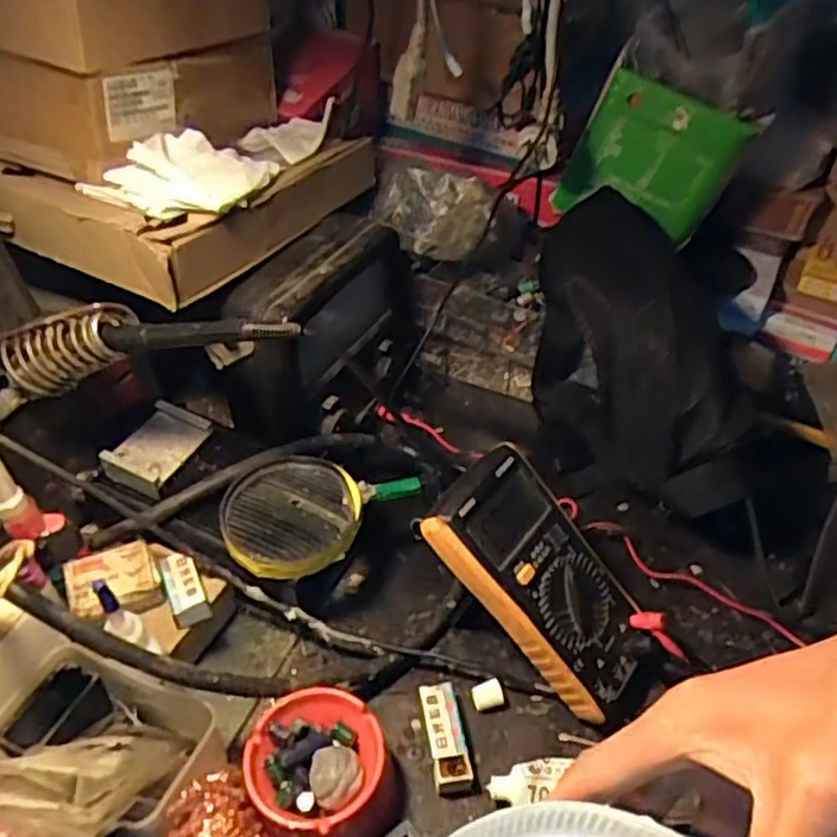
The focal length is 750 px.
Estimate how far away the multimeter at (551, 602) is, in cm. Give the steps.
Opposite edges: (455, 480), (642, 705)
Physical size ≈ 18.6 cm
Apparent size = sqrt((642 - 455)^2 + (705 - 480)^2) = 293 px
Depth = focal length * physical size / apparent size = 750 * 18.6 / 293 = 47.6 cm
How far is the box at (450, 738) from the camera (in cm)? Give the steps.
Opposite edges: (437, 683), (457, 793)
Physical size ≈ 6.9 cm
Apparent size = sqrt((457 - 437)^2 + (793 - 683)^2) = 112 px
Depth = focal length * physical size / apparent size = 750 * 6.9 / 112 = 46.2 cm
